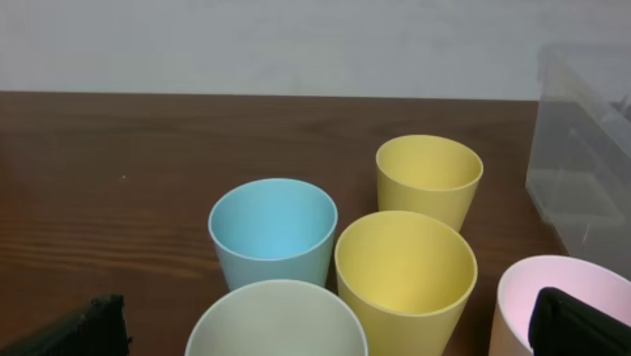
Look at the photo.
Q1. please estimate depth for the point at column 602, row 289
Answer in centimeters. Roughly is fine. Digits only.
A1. 22

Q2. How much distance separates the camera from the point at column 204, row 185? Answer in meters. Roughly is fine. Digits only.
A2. 0.43

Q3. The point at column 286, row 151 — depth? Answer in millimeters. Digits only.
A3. 482

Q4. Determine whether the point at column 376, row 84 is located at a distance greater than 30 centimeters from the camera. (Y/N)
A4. Y

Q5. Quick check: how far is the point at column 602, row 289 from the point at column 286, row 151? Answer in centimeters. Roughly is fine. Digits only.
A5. 33

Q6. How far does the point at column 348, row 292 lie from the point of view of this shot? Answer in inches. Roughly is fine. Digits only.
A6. 8

